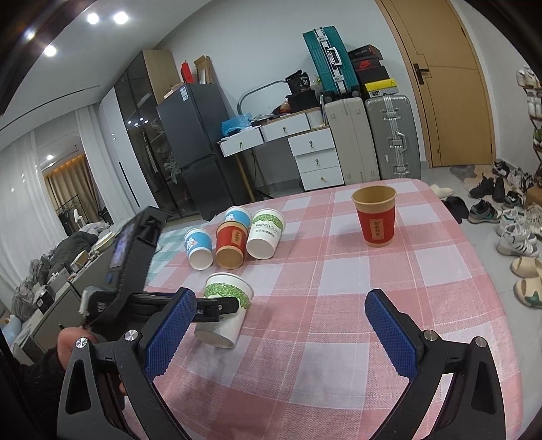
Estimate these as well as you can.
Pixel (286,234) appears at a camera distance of forty-six centimetres.
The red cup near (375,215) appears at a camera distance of twenty-nine centimetres.
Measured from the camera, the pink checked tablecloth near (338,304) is twenty-five centimetres away.
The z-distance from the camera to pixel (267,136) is one hundred fifty-nine centimetres.
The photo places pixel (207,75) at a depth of one hundred seventy-four centimetres.
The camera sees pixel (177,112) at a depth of one hundred sixty-two centimetres.
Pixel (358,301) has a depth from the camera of twenty-four centimetres.
